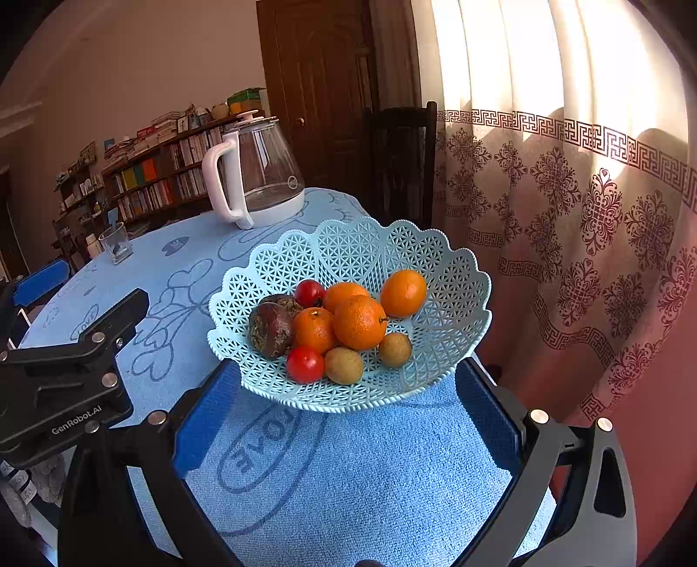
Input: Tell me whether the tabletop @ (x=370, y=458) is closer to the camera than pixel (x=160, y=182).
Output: yes
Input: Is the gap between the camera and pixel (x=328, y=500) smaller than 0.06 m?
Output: no
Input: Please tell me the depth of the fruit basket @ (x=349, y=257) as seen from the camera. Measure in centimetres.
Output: approximately 28.4 cm
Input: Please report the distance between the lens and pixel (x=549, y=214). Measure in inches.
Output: approximately 20.5 in
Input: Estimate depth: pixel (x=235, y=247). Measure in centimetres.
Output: approximately 38.0 cm
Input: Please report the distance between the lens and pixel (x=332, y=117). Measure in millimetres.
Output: approximately 1689 mm
